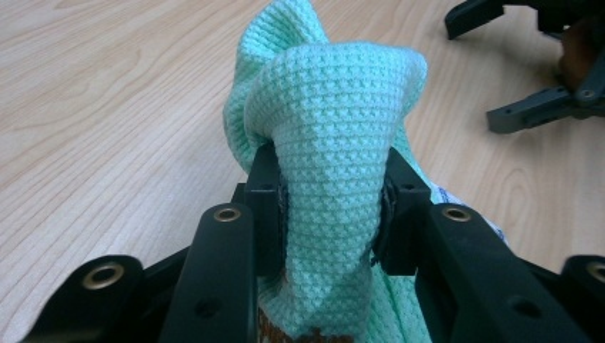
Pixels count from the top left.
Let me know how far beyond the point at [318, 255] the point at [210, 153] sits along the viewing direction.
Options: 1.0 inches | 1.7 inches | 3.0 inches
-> 3.0 inches
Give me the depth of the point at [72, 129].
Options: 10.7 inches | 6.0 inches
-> 6.0 inches
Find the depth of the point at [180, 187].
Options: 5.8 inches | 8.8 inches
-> 5.8 inches
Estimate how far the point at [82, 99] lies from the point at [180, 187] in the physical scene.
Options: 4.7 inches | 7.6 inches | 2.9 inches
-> 2.9 inches
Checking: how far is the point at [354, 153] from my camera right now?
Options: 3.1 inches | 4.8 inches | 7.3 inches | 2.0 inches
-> 3.1 inches
